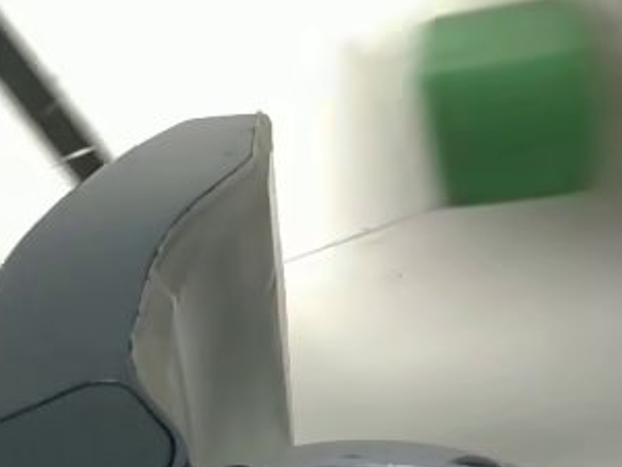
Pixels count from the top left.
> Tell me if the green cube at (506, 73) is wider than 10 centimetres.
No.
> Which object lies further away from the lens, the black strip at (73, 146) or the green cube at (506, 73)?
The black strip.
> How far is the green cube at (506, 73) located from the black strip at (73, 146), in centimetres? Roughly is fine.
~15 centimetres.
